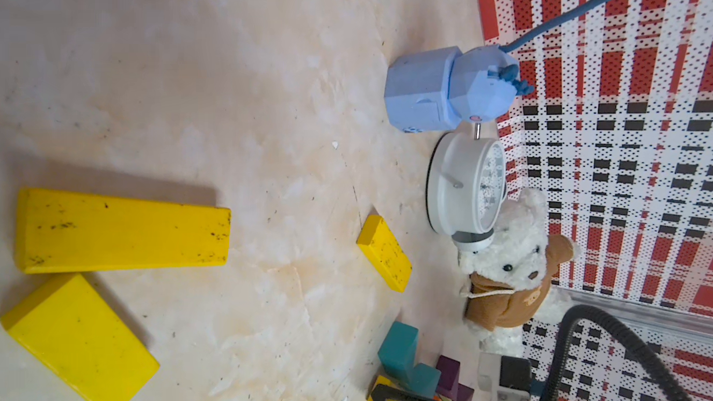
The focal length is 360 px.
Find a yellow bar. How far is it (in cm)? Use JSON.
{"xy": [77, 231], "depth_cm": 14.4}
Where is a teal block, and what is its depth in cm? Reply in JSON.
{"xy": [395, 354], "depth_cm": 37.4}
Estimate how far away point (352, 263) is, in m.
0.322
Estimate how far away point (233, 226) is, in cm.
21.9
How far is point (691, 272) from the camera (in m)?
0.672
